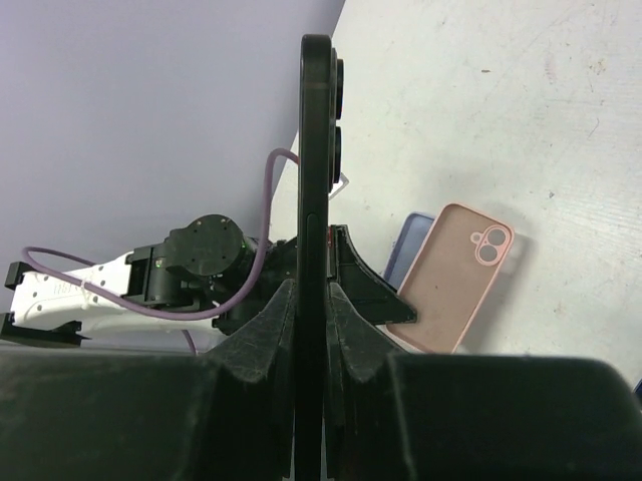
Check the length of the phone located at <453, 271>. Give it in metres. Looks like 0.151 metres.
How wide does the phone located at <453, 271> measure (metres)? About 0.076 metres across.
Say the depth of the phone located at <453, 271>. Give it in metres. Maybe 0.399 metres.
